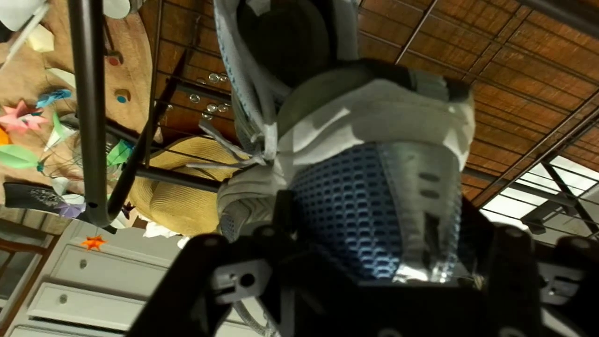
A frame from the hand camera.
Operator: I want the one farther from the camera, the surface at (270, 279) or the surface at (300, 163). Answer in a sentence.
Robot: The surface at (300, 163) is further.
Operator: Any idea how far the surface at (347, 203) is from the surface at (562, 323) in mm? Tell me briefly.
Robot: Around 79 mm, point to point.
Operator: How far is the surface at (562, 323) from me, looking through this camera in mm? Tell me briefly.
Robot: Around 112 mm.
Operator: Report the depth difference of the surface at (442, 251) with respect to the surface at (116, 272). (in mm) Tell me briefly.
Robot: Looks like -1585 mm.
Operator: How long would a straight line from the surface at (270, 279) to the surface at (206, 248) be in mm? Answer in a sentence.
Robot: I'd say 25 mm.
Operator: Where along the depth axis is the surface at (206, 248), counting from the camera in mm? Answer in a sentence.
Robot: The depth is 109 mm.
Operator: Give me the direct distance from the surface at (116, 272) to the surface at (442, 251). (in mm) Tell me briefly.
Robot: Approximately 1914 mm.
